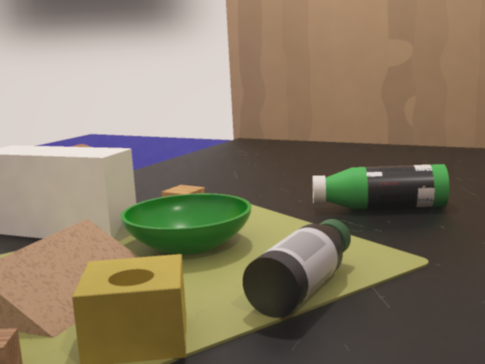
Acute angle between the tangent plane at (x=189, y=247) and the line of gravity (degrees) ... 51°
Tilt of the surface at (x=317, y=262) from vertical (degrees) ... 23°
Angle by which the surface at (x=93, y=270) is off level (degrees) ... 0°
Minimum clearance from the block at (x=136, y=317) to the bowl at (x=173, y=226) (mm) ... 93 millimeters
